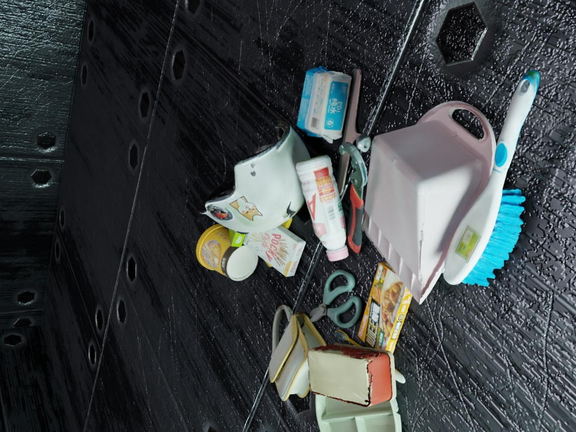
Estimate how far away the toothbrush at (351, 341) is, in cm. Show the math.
Edge pixels: (335, 331), (405, 382)
Physical size across the line of sight ~ 15.9 cm
Size in pixels = sqrt((405 - 335)**2 + (382 - 331)**2) = 87 px
Focal length ~ 550 px
Distance from the camera = focal length * physical size / size in pixels = 550 * 15.9 / 87 = 100.5 cm
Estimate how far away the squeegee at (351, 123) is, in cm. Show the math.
Edge pixels: (361, 70), (340, 195)
Physical size across the line of sight ~ 22.0 cm
Size in pixels = sqrt((361 - 340)**2 + (195 - 70)**2) = 127 px
Distance from the camera = focal length * physical size / size in pixels = 550 * 22.0 / 127 = 95.3 cm
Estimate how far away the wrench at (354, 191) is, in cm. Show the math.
Edge pixels: (349, 142), (359, 252)
Physical size across the line of sight ~ 18.8 cm
Size in pixels = sqrt((359 - 349)**2 + (252 - 142)**2) = 110 px
Distance from the camera = focal length * physical size / size in pixels = 550 * 18.8 / 110 = 94.0 cm
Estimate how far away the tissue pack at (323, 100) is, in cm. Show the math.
Edge pixels: (322, 66), (309, 136)
Physical size across the line of sight ~ 13.9 cm
Size in pixels = sqrt((322 - 309)**2 + (136 - 66)**2) = 71 px
Distance from the camera = focal length * physical size / size in pixels = 550 * 13.9 / 71 = 107.7 cm
